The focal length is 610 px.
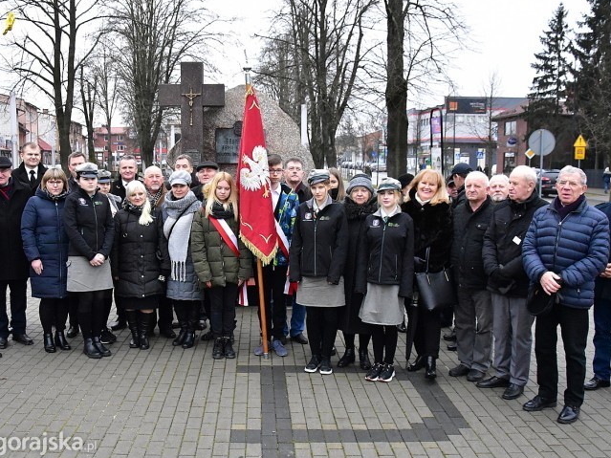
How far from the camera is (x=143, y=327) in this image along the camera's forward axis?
6.66 meters

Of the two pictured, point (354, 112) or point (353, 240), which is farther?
point (354, 112)

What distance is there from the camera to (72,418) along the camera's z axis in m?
4.74

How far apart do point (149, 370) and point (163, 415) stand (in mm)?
1161

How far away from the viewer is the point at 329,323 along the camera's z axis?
19.1ft

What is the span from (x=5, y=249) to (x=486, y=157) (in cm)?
7071

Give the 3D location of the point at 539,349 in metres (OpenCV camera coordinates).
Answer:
(1.94, 1.00, 5.07)

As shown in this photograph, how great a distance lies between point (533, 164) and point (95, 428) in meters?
63.5

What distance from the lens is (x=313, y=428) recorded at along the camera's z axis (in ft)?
15.3

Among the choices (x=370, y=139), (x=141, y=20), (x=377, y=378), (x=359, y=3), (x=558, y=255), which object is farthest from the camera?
(x=370, y=139)

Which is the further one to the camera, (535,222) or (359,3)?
(359,3)

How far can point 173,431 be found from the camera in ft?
14.9

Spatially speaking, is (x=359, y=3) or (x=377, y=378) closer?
(x=377, y=378)

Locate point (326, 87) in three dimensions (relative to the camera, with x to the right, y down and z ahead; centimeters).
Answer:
(88, -594, 2556)

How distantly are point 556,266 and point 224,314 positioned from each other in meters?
3.26

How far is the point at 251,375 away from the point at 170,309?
1.74 m

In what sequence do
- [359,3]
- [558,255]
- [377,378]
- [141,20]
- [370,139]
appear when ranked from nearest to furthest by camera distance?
[558,255] < [377,378] < [359,3] < [141,20] < [370,139]

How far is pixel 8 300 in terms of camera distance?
29.1 ft

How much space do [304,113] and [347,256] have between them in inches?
497

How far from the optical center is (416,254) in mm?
5733

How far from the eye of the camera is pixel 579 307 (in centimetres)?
475

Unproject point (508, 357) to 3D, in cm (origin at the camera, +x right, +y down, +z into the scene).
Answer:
(187, 118, 565)

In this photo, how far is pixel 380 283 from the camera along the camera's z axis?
216 inches
